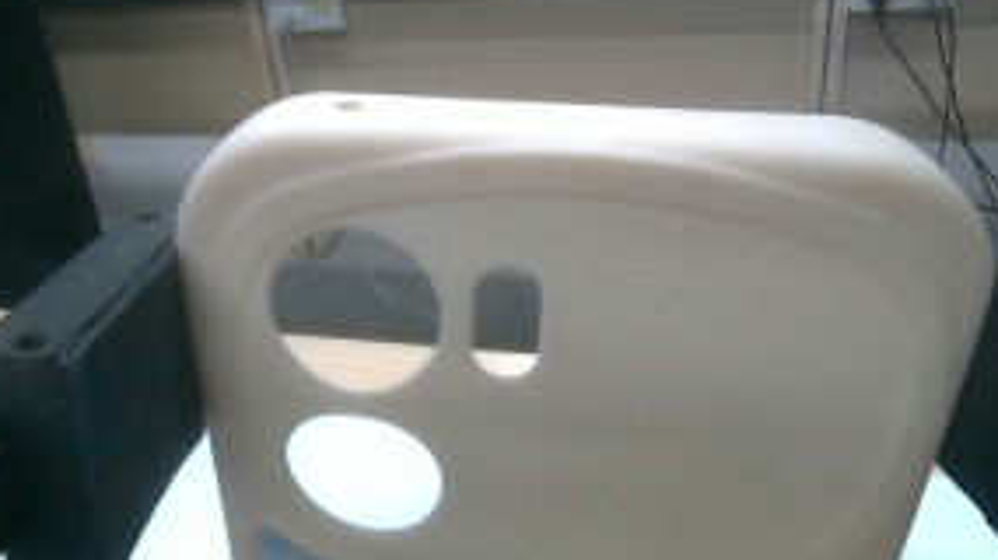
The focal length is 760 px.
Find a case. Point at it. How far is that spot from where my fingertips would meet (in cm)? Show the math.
Where the fingertips would meet: pixel (532, 220), depth ≈ 11.2 cm
Case: pixel (590, 348), depth ≈ 7.6 cm
Ahead = object depth - fingertip depth = 7.6 - 11.2 = -3.6 cm
Right of the fingertips ≈ 0.3 cm
Down from the fingertips ≈ 1.1 cm
Straight-line distance = √(ahead² + right² + down²) = √((-3.6)² + 0.3² + 1.1²) = 3.8 cm
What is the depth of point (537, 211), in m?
0.07
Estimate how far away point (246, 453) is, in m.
0.09
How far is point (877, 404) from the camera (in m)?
0.07
